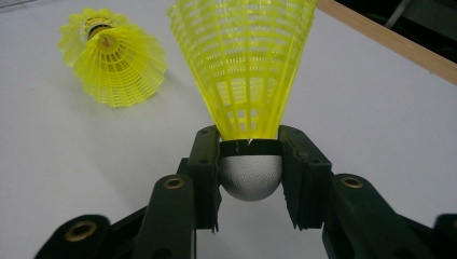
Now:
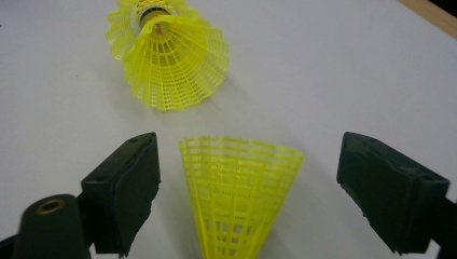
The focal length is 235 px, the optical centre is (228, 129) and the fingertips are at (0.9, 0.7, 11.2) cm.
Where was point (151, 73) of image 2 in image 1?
[101, 77]
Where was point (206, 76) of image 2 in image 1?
[149, 77]
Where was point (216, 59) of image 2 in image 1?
[156, 64]
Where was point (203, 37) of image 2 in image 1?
[143, 46]
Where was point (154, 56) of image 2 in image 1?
[103, 64]
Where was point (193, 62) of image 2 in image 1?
[137, 67]
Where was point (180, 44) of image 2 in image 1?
[125, 54]
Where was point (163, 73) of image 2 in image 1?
[112, 78]
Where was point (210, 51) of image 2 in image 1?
[151, 57]
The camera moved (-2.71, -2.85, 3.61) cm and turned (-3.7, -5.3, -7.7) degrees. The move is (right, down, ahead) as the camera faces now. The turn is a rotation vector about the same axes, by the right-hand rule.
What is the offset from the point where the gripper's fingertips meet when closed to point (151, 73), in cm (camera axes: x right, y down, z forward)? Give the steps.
Match in image 1: (101, 77)
Lens distortion: small
With the camera's turn undone = (101, 77) rotated by (3.7, 5.3, 7.7) degrees = (135, 49)
Shift in y = 49 - 73 = -24 px
Pixels from centre = 49 - 129 = -80 px
Depth = (focal length * move down - pixels from centre * move ahead) / shift = (235 * (-2.85) - (-80) * 3.61) / (-24) = (-669.75 - (-288.8)) / (-24) = -380.95 / (-24) = 15.9 cm
Right of the camera = (x - centre x) * depth / focal length = (151 - 228) * 15.9 / 235 = -5.2 cm
Down from the camera = (y - centre y) * depth / focal length = (73 - 129) * 15.9 / 235 = -3.8 cm
Offset = (right, down, depth) - fingertips = (-5.2, -3.8, 15.9) - (0.9, 0.7, 11.2) = (-6.1, -4.5, 4.7) cm
Between the fingers? no
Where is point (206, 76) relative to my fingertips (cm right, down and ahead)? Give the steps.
Match in image 1: (149, 77)
Lens distortion: small
With the camera's turn undone = (149, 77) rotated by (3.7, 5.3, 7.7) degrees = (180, 54)
Shift in x = 180 - 206 = -26 px
Pixels from centre = 180 - 228 = -48 px
Depth = (focal length * move right - pixels from centre * move ahead) / shift = (235 * (-2.71) - (-48) * 3.61) / (-26) = (-636.85 - (-173.28)) / (-26) = -463.57 / (-26) = 17.8 cm
Right of the camera = (x - centre x) * depth / focal length = (206 - 228) * 17.8 / 235 = -1.7 cm
Down from the camera = (y - centre y) * depth / focal length = (76 - 129) * 17.8 / 235 = -4.0 cm
Offset = (right, down, depth) - fingertips = (-1.7, -4.0, 17.8) - (0.9, 0.7, 11.2) = (-2.6, -4.7, 6.6) cm
Between the fingers? no
